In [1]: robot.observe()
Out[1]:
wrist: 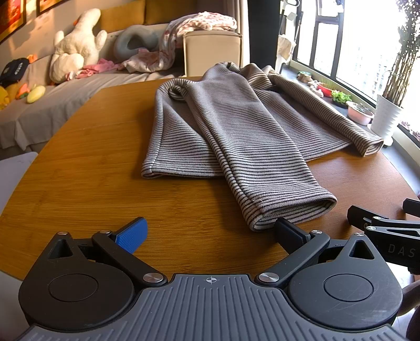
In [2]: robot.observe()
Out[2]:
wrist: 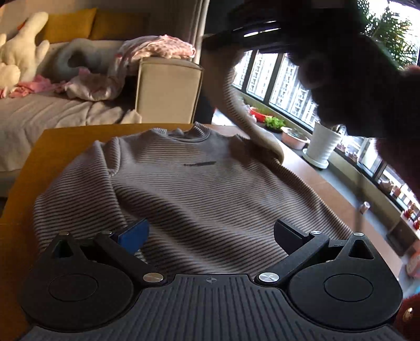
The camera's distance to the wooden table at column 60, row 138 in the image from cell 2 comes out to 29.2cm.
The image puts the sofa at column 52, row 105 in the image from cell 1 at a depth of 73.4cm.
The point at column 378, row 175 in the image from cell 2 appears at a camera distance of 142.9cm.
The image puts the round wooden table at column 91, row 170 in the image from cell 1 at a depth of 20.5cm.
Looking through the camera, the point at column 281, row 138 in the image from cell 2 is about 221.1cm away.
